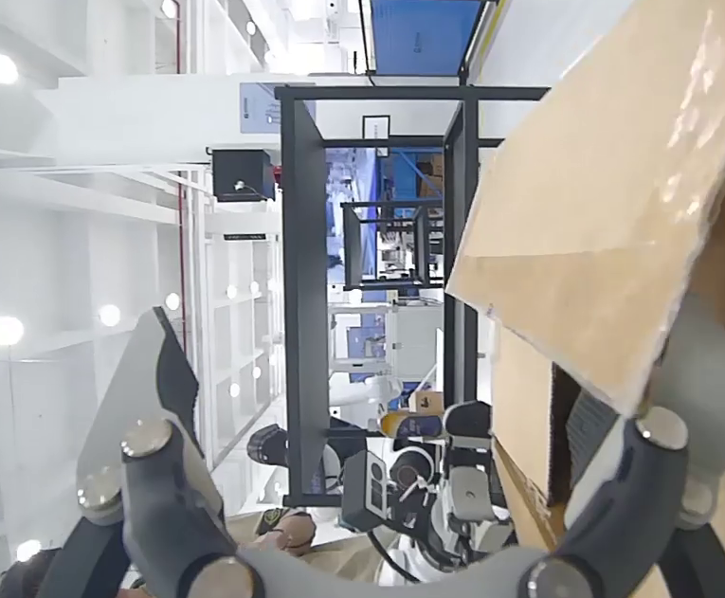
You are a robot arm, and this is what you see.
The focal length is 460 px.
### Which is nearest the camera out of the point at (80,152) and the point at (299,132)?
Of the point at (80,152) and the point at (299,132), the one in front from the camera's view is the point at (299,132).

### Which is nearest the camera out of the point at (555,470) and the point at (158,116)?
Of the point at (555,470) and the point at (158,116), the one in front from the camera's view is the point at (555,470).

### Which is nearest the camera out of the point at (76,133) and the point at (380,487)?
Of the point at (76,133) and the point at (380,487), the one in front from the camera's view is the point at (380,487).

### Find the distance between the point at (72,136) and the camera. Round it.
From where the picture was taken, the point at (72,136) is about 4.5 metres away.

